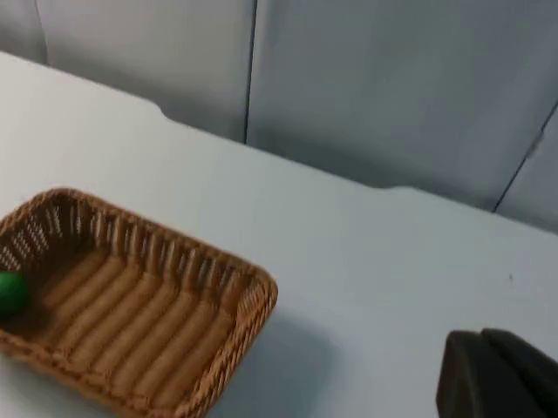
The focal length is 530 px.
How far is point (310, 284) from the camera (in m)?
0.615
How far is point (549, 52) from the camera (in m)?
0.640
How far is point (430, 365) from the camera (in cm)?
56.2
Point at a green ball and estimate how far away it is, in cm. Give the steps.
Position in the image: (14, 291)
Opposite edges: (15, 273), (15, 313)
Size in the image = 313 − 273 = 40 px
True size ≈ 3.9 cm
Depth = focal length × true size / size in the image = 530 × 3.9 / 40 = 51.7 cm
